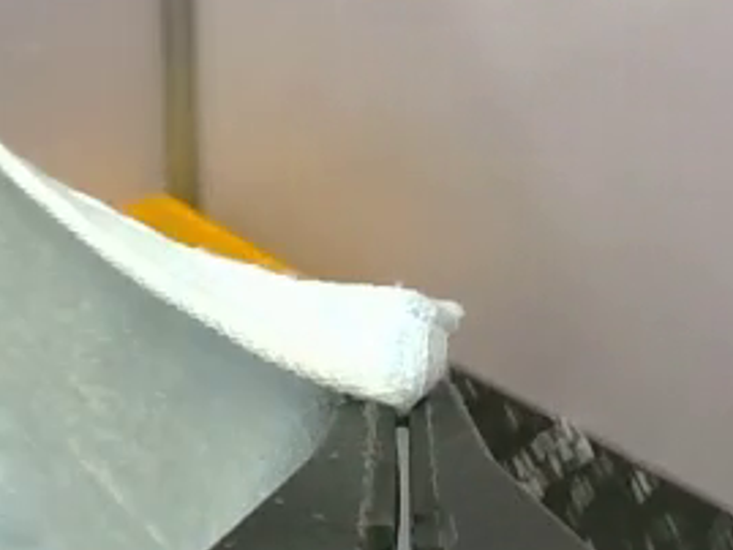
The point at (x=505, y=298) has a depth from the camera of 102.8 centimetres.
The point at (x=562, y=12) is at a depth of 86.2 centimetres.
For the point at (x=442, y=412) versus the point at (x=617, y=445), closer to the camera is the point at (x=442, y=412).
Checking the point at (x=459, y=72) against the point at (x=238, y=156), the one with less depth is the point at (x=459, y=72).
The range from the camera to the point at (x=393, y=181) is 106.2 centimetres.
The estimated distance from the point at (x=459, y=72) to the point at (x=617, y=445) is 38.2 centimetres.
